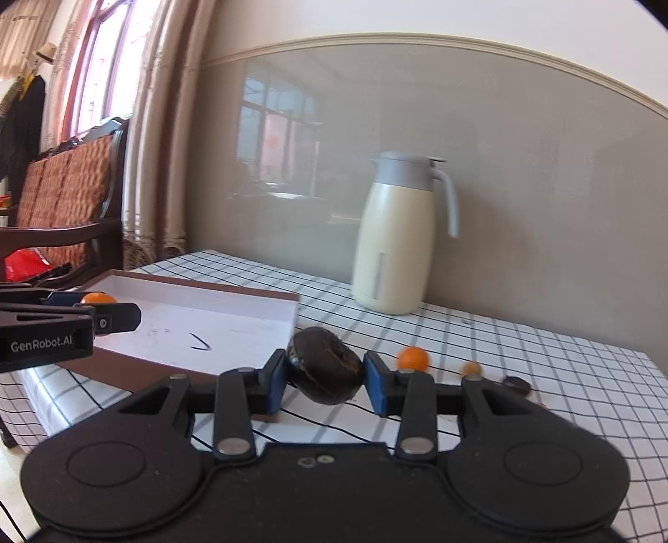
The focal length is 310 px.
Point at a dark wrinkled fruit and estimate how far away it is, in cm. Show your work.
Location: (323, 368)
Edges: (291, 338), (353, 396)
Size in the image = sqrt((353 - 291)^2 + (396 - 338)^2) = 85 px
True size ≈ 3.8 cm
Depth = focal length * true size / size in the image = 310 * 3.8 / 85 = 13.9 cm
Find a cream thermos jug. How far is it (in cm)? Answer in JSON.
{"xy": [395, 238], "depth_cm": 49.7}
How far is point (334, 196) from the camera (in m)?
0.665
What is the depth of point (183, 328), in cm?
39.6
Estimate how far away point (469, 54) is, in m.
0.468
